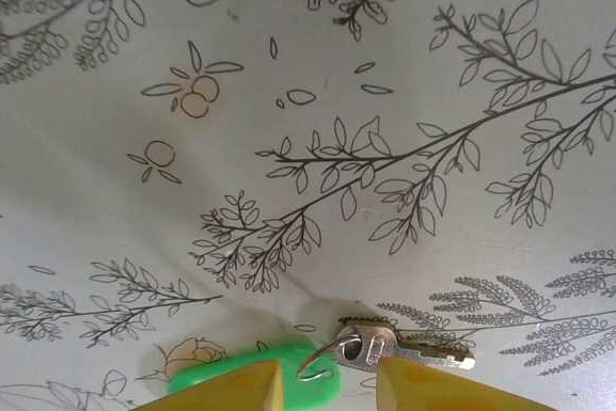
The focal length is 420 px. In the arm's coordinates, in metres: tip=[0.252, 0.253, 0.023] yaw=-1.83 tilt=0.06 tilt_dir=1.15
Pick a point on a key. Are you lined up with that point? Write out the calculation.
Key: pixel (378, 343)
Where the gripper would land: (332, 345)
Offset right in the image ≈ 0.011 m
Offset up in the image ≈ 0.001 m
Image right, in the arm's axes = (cos(yaw), sin(yaw)) = (cos(-1.83), sin(-1.83)) = (-0.256, -0.967)
Image up, in the arm's axes = (-sin(yaw), cos(yaw)) = (0.967, -0.256)
Move = offset right × image right + offset up × image up = 0.011 × (-0.256, -0.967) + 0.001 × (0.967, -0.256) = (-0.002, -0.011) m
Target = tip + move = (0.252, 0.253) + (-0.002, -0.011) = (0.250, 0.242) m
Length of the move = √((-0.002)² + (-0.011)²) = 0.011 m
Lined up (within 0.02 m)? 0.011 < 0.02, so yes
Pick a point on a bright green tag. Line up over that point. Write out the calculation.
Bright green tag: pixel (312, 394)
Where the gripper would land: (332, 345)
Offset right in the image ≈ -0.006 m
Offset up in the image ≈ -0.016 m
Image right, in the arm's axes = (cos(yaw), sin(yaw)) = (cos(-1.83), sin(-1.83)) = (-0.256, -0.967)
Image up, in the arm's axes = (-sin(yaw), cos(yaw)) = (0.967, -0.256)
Move = offset right × image right + offset up × image up = -0.006 × (-0.256, -0.967) + (-0.016) × (0.967, -0.256) = (-0.014, 0.010) m
Target = tip + move = (0.252, 0.253) + (-0.014, 0.010) = (0.238, 0.263) m
Length of the move = √((-0.014)² + 0.010²) = 0.017 m
Already lined up (within 0.02 m)? 0.017 < 0.02, so yes
